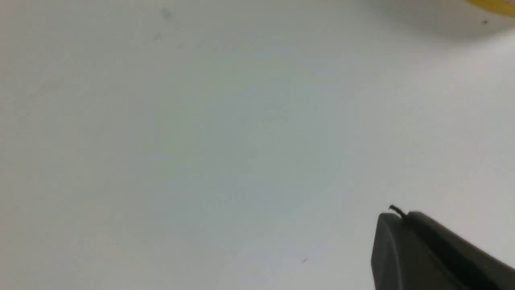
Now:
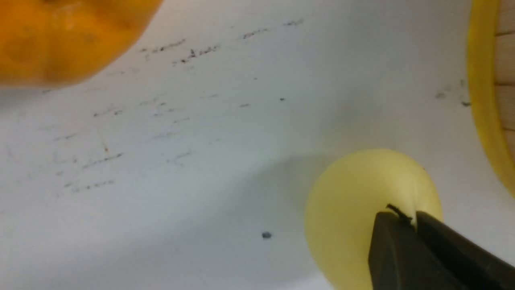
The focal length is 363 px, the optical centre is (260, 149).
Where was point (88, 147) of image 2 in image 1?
out of view
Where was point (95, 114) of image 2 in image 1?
out of view
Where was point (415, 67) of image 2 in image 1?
out of view
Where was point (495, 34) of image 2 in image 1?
out of view
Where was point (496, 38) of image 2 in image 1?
out of view
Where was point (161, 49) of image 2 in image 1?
out of view
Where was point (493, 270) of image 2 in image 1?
on the gripper
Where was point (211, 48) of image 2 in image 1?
out of view
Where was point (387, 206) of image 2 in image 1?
moved
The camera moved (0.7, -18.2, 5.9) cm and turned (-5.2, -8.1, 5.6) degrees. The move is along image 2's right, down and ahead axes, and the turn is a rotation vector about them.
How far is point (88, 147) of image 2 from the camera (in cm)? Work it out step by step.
Same point in image 1: out of view, so can't triangulate
Estimated depth ≈ 13.5 cm
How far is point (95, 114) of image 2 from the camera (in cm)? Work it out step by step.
Same point in image 1: out of view, so can't triangulate
Estimated depth ≈ 13.2 cm
